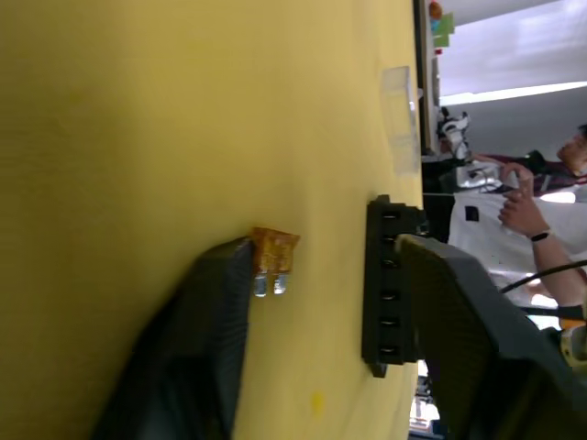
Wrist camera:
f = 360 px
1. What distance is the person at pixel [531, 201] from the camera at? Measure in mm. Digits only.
939
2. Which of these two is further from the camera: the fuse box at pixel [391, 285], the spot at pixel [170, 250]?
fuse box at pixel [391, 285]
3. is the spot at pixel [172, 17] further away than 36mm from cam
Yes
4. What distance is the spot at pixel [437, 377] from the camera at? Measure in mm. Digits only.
73
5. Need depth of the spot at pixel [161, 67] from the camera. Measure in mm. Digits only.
70
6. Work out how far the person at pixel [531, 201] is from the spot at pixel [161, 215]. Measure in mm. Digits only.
1088
